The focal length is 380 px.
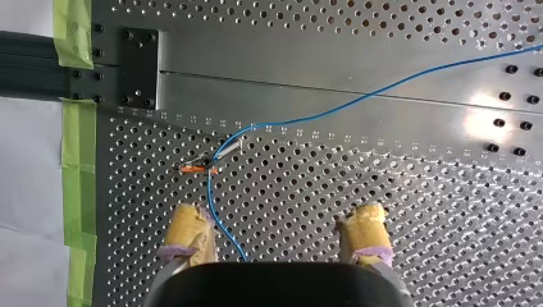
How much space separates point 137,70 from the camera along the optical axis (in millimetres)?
494

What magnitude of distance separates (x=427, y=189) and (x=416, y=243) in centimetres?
7.1

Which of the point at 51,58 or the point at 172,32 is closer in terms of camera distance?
the point at 172,32

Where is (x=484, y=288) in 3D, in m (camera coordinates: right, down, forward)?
(0.268, 0.157, 0.490)

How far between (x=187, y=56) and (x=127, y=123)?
12.2 cm

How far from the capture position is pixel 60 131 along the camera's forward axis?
531 mm

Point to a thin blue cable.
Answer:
[359,99]

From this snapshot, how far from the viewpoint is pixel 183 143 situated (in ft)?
1.67

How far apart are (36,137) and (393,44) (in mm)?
489

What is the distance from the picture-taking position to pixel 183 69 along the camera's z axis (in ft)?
1.60

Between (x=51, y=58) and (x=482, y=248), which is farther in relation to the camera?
(x=51, y=58)

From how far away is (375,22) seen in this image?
444mm

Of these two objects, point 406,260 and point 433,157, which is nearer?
point 433,157

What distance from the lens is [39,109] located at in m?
0.53

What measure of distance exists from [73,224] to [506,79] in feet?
1.94

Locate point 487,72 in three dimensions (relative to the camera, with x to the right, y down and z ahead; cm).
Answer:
(24.2, -10.4, 43.8)

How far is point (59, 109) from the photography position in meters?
0.53

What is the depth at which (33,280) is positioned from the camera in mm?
593
